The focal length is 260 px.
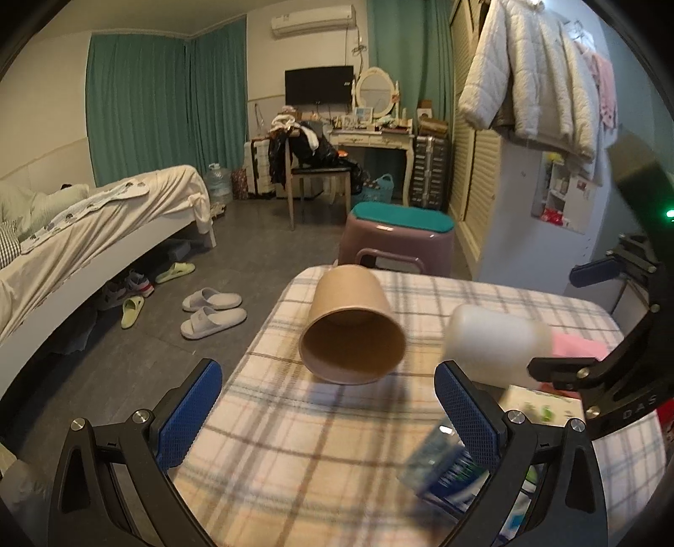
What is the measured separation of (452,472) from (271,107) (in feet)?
10.475

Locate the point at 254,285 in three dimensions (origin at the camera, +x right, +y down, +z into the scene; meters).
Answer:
(-0.370, -0.012, 1.288)

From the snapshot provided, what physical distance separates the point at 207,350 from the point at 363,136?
2.031 m

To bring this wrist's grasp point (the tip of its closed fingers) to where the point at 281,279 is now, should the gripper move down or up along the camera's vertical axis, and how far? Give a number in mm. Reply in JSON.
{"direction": "up", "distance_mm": 82}

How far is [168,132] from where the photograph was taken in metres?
2.365

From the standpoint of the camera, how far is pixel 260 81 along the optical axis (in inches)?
86.66

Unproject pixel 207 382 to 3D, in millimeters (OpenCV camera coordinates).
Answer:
(-48, 38, 92)

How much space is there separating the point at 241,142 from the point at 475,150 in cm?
262.7

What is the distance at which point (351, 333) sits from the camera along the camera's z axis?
0.271 metres

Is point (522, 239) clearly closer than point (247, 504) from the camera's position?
No

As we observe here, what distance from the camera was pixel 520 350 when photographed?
170mm

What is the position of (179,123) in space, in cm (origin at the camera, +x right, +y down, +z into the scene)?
(-193.9, -216.1, 247.6)

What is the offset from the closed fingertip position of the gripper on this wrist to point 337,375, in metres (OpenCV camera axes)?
(0.010, 0.046, 0.101)

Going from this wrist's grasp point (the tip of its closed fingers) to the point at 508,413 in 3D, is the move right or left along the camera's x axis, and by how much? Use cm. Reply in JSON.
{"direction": "right", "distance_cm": 6.1}

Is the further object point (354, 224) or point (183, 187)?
point (183, 187)

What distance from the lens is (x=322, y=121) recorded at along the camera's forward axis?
2296 millimetres

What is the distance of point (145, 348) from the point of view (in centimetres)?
89.5

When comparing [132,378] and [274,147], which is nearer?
[132,378]

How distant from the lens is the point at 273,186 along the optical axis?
2.524 metres

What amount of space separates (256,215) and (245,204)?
441 mm

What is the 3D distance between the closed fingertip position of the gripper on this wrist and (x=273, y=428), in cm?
10.9

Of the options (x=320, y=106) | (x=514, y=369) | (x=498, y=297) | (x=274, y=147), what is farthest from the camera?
(x=320, y=106)

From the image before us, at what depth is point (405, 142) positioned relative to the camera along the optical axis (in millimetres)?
1869

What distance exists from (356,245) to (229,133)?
2983mm

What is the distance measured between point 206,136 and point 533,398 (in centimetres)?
383.9

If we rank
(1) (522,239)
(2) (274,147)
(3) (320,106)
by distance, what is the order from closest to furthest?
(1) (522,239) → (2) (274,147) → (3) (320,106)

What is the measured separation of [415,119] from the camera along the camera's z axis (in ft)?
6.433
